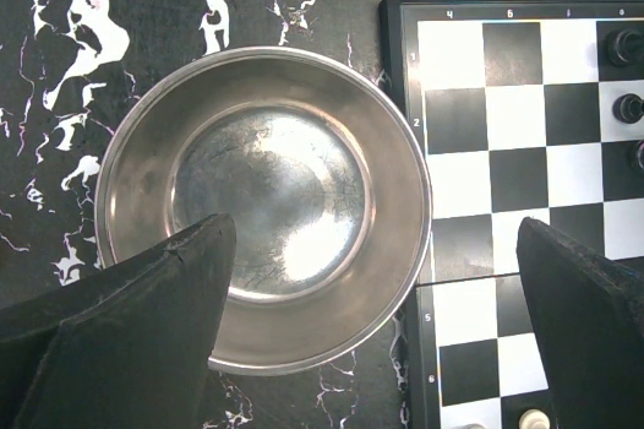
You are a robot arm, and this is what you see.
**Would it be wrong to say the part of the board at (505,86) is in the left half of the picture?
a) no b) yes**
b

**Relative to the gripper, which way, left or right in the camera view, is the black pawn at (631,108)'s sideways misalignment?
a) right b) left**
a

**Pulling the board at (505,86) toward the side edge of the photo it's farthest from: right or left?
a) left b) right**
a

